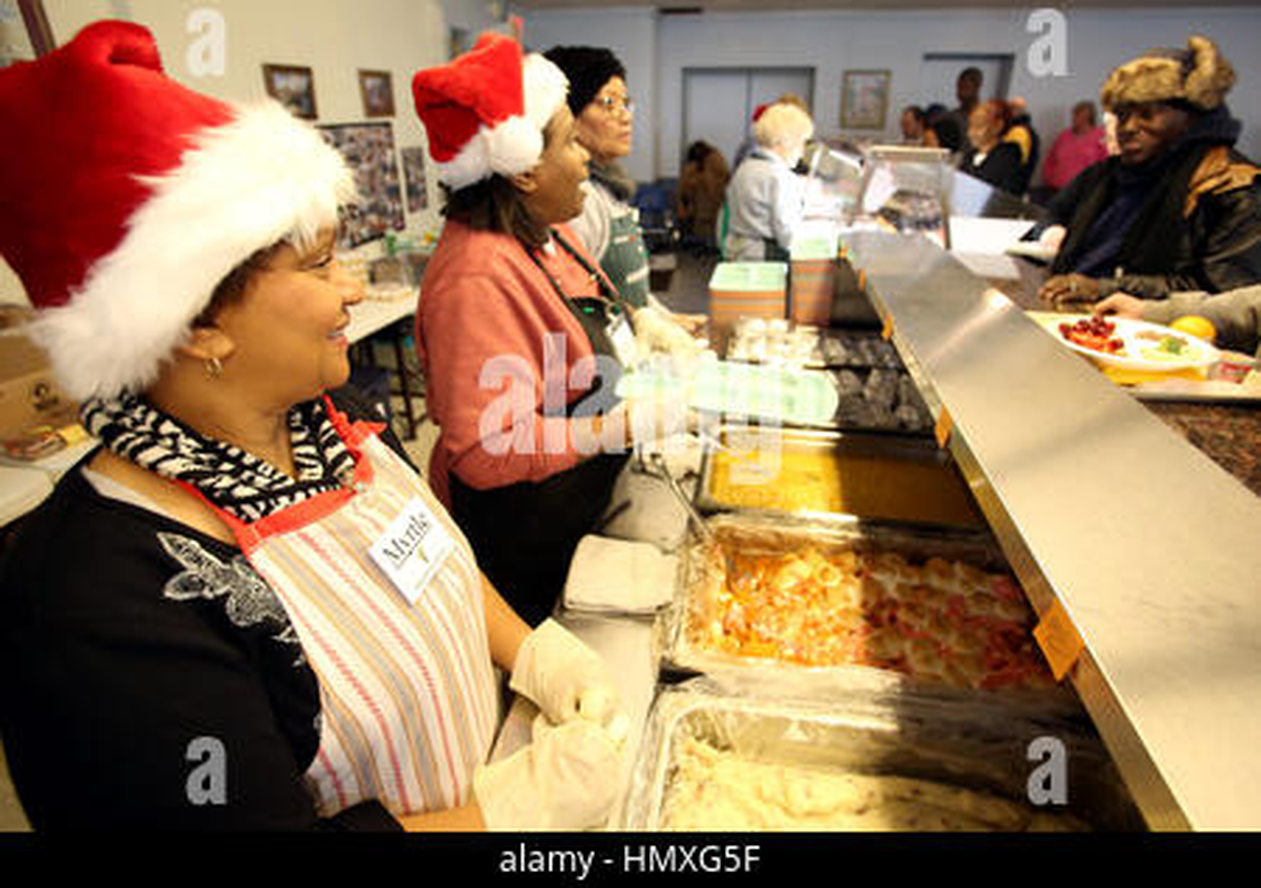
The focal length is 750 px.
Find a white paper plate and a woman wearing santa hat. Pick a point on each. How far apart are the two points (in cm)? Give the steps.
White paper plate: at (1136, 345), depth ≈ 120.0 cm
Woman wearing santa hat: at (519, 326), depth ≈ 113.6 cm
Gap in the image plane ≈ 97.5 cm
Depth gap = 120.0 - 113.6 = 6.4 cm
Straight-line distance = √(gap in the image plane² + depth gap²) = √(97.5² + 6.4²) = 97.7 cm
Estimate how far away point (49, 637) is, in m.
0.576
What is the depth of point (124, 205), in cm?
63.5
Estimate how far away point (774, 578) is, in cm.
121.4
